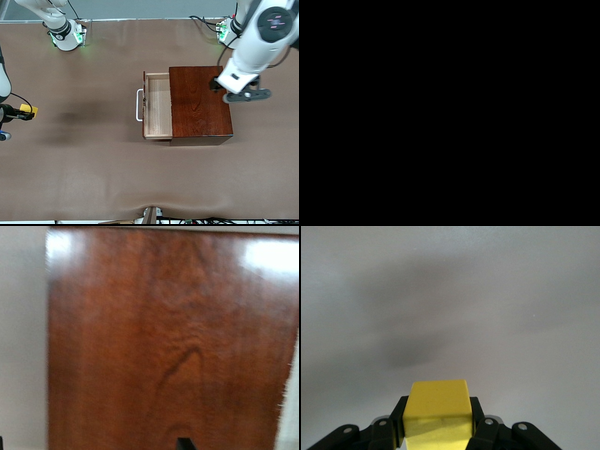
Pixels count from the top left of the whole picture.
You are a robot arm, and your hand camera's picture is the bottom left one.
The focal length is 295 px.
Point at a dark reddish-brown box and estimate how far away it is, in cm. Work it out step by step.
Pixel: (173, 361)
Edge pixels: (48, 370), (285, 381)
Apparent size = sqrt((285 - 48)^2 + (381 - 370)^2) = 237 px
True size ≈ 25.1 cm
Distance from the camera = focal length * true size / apparent size = 295 * 25.1 / 237 = 31.2 cm
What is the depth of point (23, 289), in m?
0.53
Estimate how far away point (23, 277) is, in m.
0.52
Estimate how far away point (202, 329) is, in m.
0.30
